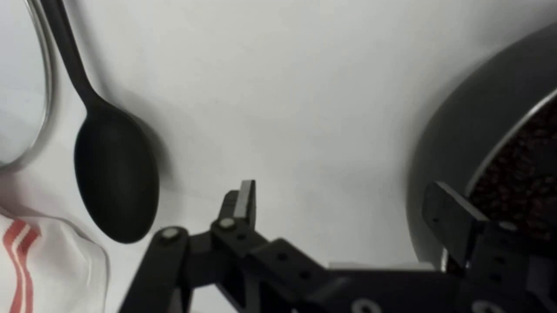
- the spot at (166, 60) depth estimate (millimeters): 262
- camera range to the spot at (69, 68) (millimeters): 247
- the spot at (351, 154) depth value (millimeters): 270
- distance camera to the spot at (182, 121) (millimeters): 278
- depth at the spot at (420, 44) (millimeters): 235
